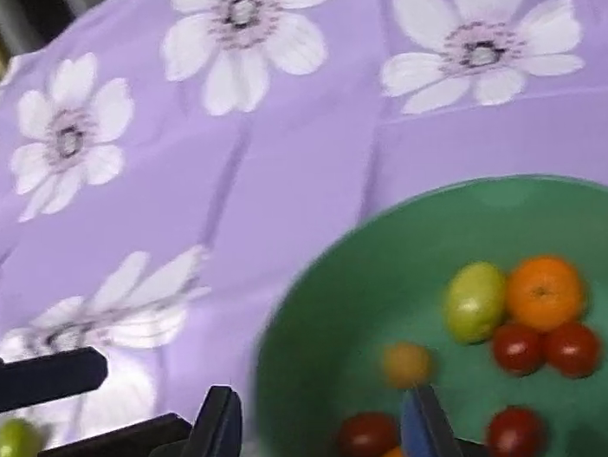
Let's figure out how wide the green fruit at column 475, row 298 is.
3.4 cm
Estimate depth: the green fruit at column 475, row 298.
28.2 cm
